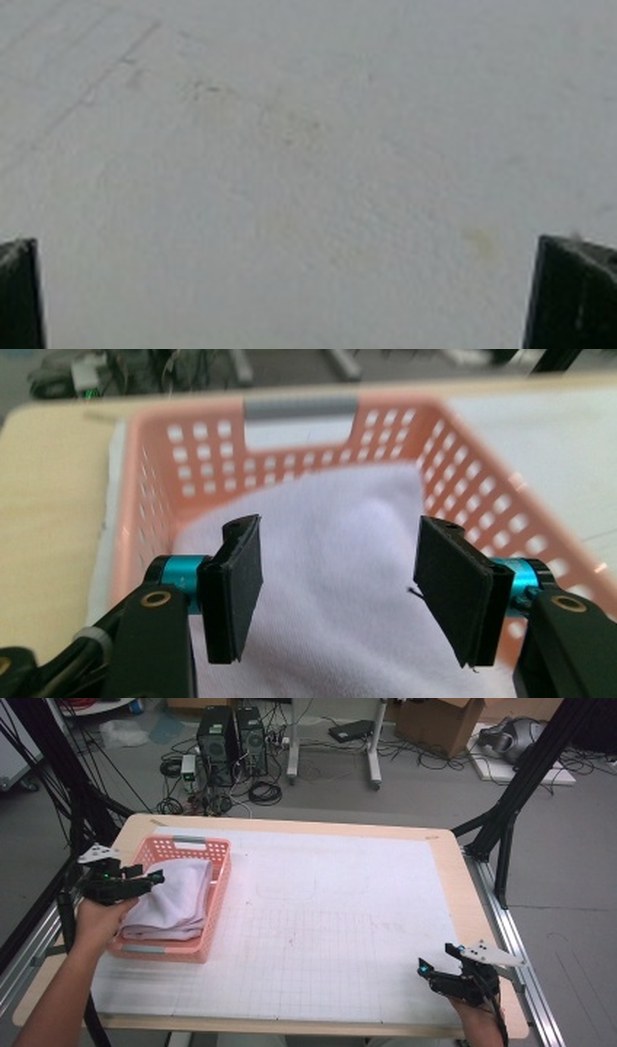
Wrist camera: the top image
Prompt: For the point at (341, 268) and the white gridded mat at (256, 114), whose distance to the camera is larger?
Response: The white gridded mat at (256, 114).

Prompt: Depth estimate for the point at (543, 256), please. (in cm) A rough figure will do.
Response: 10 cm.

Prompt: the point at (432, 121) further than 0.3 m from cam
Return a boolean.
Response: False

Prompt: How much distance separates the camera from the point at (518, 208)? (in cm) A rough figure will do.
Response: 19 cm.

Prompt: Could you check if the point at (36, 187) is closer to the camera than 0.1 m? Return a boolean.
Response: False

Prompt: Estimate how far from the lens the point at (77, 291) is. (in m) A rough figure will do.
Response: 0.16 m.

